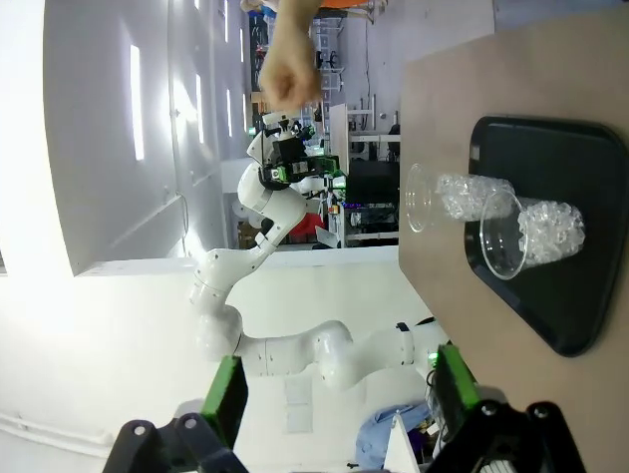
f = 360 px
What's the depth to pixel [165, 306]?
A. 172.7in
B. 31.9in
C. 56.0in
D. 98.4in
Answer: C. 56.0in
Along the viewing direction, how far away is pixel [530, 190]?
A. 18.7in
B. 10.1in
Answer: A. 18.7in
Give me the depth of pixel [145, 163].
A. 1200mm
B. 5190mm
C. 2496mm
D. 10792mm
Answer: C. 2496mm
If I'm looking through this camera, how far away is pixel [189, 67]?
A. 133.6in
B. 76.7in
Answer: A. 133.6in
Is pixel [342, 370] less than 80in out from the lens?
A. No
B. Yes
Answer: B. Yes
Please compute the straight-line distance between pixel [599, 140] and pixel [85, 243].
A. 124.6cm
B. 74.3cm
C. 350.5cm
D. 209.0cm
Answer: D. 209.0cm
